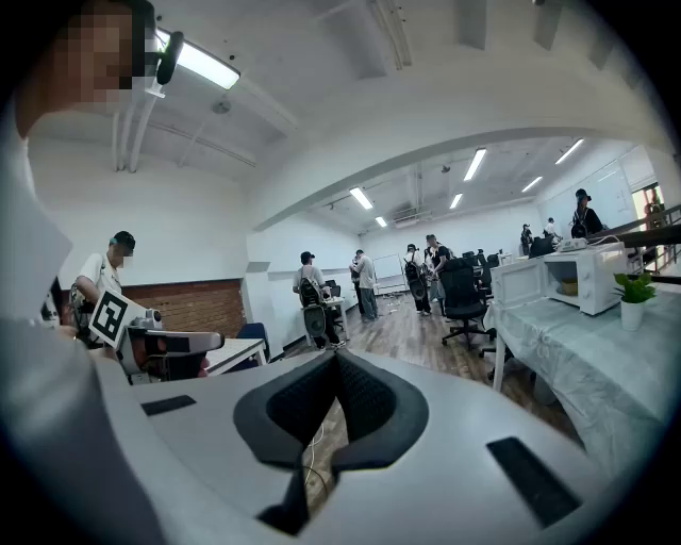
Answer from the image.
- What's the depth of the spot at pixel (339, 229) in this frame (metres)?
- I'd estimate 5.628 m.
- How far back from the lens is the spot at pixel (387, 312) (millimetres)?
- Roughly 4217 mm.
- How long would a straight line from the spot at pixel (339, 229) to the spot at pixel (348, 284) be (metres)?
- Estimated: 1.971 m.
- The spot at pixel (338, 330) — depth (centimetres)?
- 340.2 cm or so.
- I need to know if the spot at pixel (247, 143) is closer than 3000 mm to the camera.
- Yes
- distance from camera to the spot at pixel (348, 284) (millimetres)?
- It's roughly 5524 mm from the lens.
